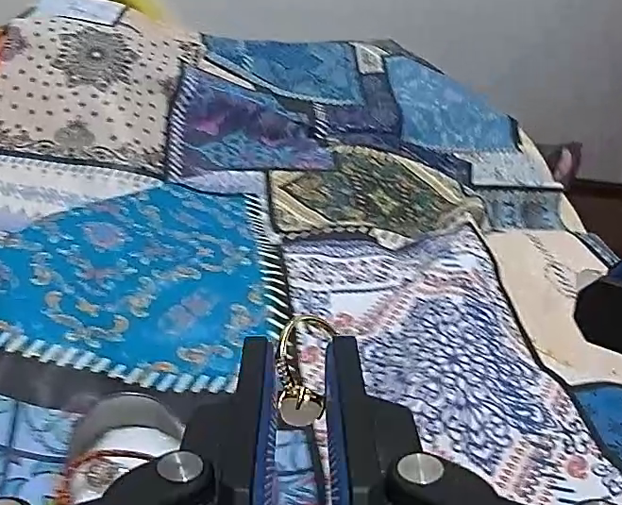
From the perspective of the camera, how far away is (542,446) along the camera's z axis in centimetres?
28.8

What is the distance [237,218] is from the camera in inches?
20.03

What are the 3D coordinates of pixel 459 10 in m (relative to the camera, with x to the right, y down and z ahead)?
(0.454, -0.727, 1.614)

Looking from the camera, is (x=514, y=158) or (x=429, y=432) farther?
(x=514, y=158)

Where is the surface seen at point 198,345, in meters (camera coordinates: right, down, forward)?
(-0.070, 0.058, 0.356)

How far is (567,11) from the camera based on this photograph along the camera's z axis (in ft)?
5.559

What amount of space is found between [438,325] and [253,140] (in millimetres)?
458

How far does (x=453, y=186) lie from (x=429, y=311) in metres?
0.324

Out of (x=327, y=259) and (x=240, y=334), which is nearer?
(x=240, y=334)

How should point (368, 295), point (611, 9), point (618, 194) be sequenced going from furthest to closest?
point (618, 194) → point (611, 9) → point (368, 295)

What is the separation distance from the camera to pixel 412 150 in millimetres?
763

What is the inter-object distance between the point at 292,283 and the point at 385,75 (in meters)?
0.586

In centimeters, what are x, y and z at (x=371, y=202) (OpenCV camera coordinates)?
(6.1, -5.0, 57.9)

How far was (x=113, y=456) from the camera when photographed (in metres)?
0.248

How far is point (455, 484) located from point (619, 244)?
2222 mm

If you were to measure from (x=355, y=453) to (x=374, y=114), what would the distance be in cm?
78.2

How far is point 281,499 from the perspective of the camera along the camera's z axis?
0.279 metres

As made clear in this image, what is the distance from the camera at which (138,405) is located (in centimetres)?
27.3

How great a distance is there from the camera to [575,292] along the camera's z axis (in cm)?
48.2

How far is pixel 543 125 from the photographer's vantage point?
196.8 cm

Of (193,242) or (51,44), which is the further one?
(51,44)

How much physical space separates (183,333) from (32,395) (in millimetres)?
107

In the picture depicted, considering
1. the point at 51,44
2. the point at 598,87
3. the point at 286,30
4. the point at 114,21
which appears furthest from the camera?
the point at 598,87
